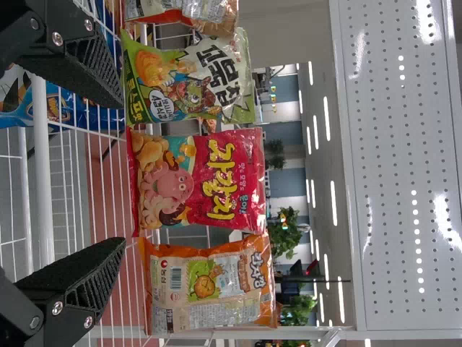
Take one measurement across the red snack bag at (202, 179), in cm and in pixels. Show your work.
Physical size: about 21.3 cm
Edge pixels: (131, 181), (263, 179)
Size in pixels = sqrt((263 - 131)^2 + (181 - 179)^2) = 132 px
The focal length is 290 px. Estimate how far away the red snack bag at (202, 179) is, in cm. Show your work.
Distance from the camera = focal length * physical size / size in pixels = 290 * 21.3 / 132 = 46.8 cm
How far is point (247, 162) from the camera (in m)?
0.465
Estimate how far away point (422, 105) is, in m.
0.456
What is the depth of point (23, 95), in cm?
42.3
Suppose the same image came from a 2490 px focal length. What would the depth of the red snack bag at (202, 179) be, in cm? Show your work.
Distance from the camera = focal length * physical size / size in pixels = 2490 * 21.3 / 132 = 401.8 cm
